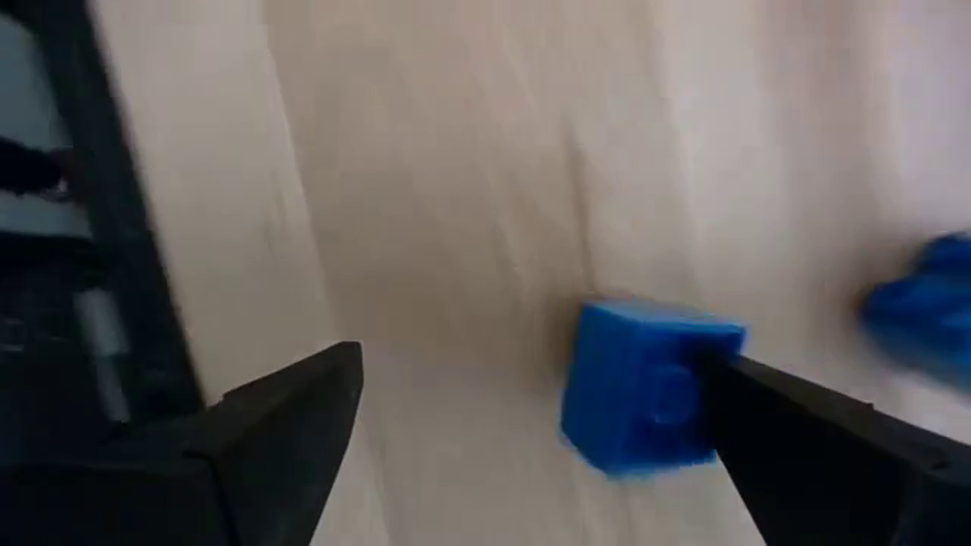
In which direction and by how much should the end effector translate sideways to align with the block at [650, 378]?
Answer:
Around 0.021 metres right.
